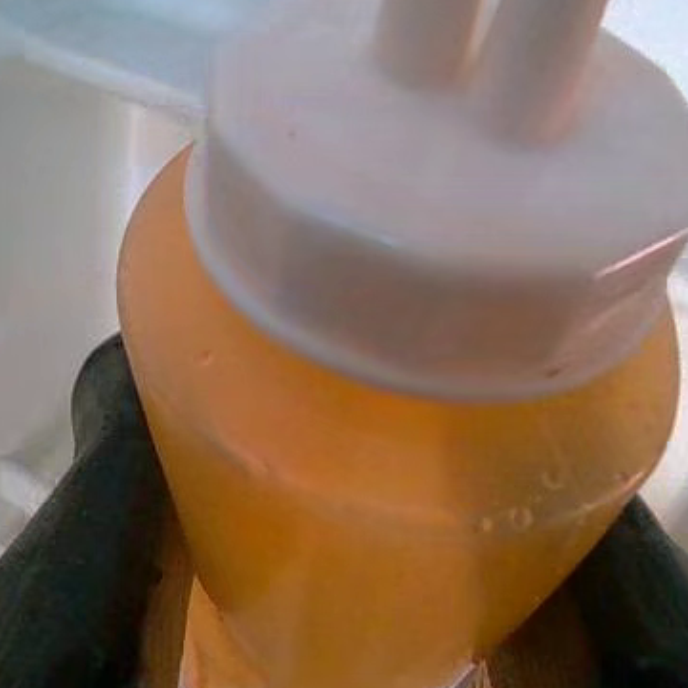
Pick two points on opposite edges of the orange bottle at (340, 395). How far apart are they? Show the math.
Physical span: about 4.3 cm
Opposite edges: (130, 368), (668, 439)
Span in the image = sqrt((668 - 130)^2 + (439 - 368)^2) = 543 px
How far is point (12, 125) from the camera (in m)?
0.280
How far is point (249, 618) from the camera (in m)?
0.072
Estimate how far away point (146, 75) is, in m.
0.226
